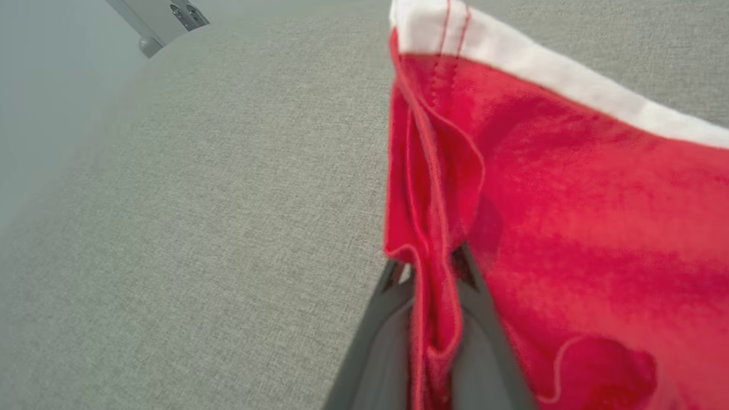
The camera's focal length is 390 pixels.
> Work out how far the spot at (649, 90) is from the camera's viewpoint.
17.1 cm
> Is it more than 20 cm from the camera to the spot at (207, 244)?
yes
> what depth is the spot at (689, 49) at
17.2 cm
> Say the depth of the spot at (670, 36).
18.1 cm
